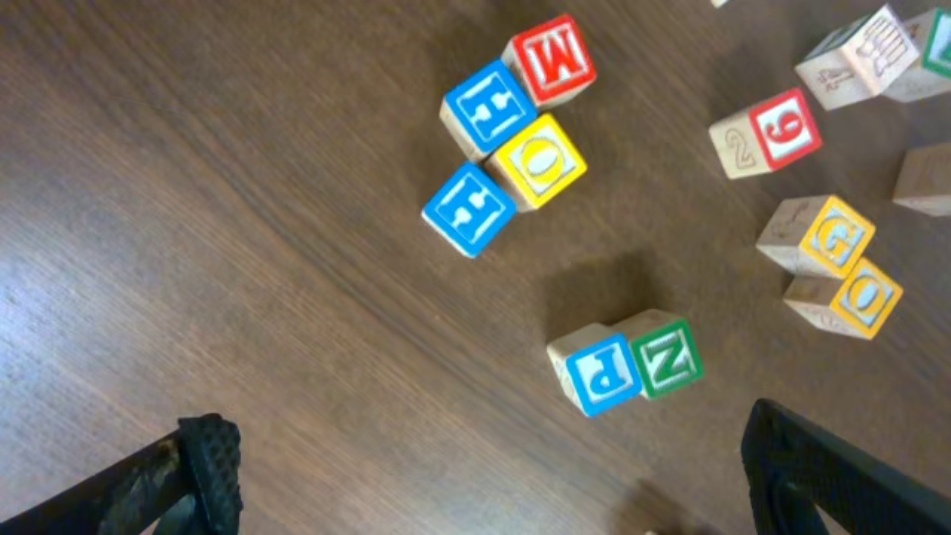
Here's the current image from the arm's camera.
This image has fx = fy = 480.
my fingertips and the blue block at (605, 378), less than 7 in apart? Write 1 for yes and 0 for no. 1
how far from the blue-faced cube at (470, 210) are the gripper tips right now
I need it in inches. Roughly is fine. 5 in
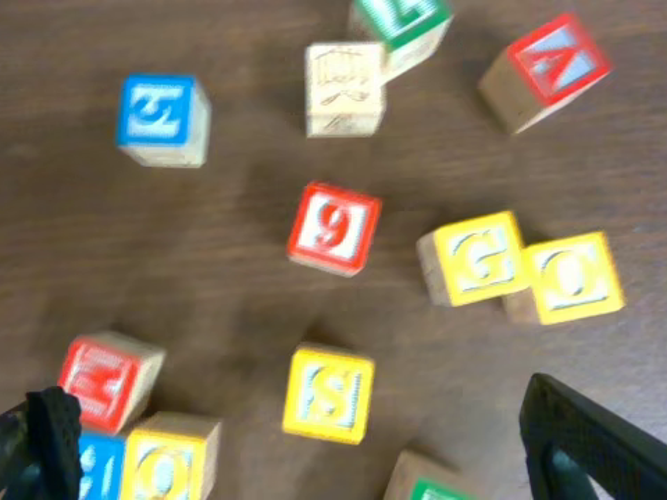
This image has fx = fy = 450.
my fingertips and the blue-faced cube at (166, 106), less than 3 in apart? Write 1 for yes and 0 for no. 0
